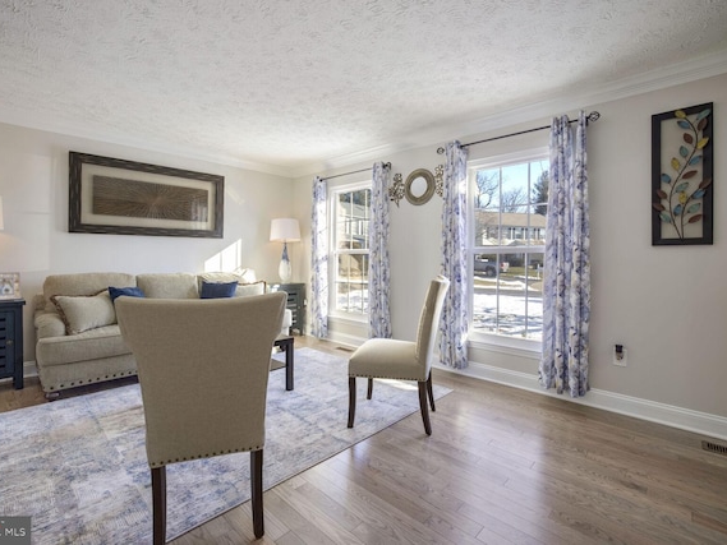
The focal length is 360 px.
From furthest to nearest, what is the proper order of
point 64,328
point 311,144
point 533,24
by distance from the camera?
point 311,144
point 64,328
point 533,24

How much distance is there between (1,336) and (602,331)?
496 centimetres

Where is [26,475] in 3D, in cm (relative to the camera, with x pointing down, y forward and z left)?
(105, 183, 175)

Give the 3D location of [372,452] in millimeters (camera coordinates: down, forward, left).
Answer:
(1079, 2185, -48)

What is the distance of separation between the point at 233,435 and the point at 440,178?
3201mm

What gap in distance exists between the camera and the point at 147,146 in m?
4.14

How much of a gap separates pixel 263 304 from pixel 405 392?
6.93 feet

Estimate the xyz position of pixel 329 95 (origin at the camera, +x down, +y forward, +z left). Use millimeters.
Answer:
(-1481, 3031, 295)

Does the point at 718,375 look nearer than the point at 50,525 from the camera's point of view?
No

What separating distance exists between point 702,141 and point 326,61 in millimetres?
2579

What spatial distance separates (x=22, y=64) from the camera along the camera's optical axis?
2.47m

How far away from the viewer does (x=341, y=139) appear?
4204 millimetres

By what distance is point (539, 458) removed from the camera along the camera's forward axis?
2.16m

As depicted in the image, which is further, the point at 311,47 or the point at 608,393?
the point at 608,393

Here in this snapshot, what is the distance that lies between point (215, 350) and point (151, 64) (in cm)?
225

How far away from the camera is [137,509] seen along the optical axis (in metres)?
1.61

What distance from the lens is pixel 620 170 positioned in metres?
2.84

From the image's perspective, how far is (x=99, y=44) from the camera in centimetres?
223

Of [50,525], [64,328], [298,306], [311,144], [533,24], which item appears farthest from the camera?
[298,306]

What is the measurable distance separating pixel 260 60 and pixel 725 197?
3.22 m

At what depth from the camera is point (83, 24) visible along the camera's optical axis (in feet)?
6.72

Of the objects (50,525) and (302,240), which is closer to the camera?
(50,525)

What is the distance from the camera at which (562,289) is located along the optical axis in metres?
3.00
